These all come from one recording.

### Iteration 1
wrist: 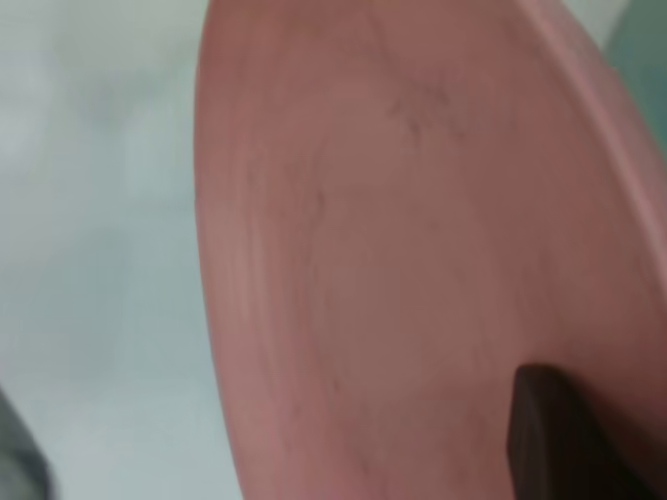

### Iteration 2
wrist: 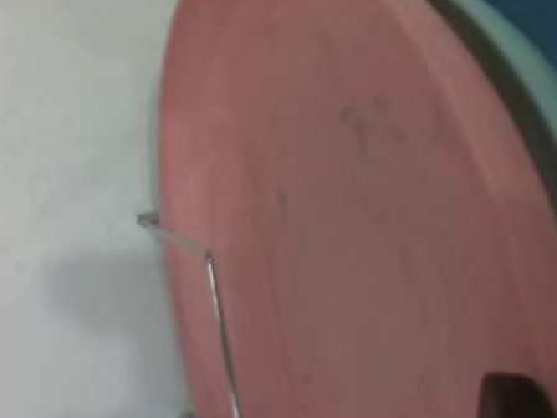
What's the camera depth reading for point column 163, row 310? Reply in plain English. Measured from the camera, point column 163, row 310 is 0.32 metres away.
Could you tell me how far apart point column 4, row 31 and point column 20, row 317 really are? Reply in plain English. Point column 4, row 31 and point column 20, row 317 sit about 0.11 metres from each other.
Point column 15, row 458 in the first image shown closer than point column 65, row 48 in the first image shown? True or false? True
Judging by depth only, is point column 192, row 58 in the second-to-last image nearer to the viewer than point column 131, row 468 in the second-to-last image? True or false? False
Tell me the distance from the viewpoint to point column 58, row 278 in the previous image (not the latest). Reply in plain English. From the lens, point column 58, row 278 in the previous image (not the latest) is about 0.33 metres away.
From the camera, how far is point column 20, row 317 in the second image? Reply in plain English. From the look of it, point column 20, row 317 in the second image is 0.30 metres from the camera.
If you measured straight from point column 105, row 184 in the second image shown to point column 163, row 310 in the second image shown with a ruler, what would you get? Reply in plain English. As the crow flies, point column 105, row 184 in the second image shown to point column 163, row 310 in the second image shown is 0.06 metres.
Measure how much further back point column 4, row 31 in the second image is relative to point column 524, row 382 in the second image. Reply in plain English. Point column 4, row 31 in the second image is more remote from the camera than point column 524, row 382 in the second image by 0.19 metres.
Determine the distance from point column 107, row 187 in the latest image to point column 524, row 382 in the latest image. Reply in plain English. In the real scene, point column 107, row 187 in the latest image and point column 524, row 382 in the latest image are separated by 0.23 metres, point to point.
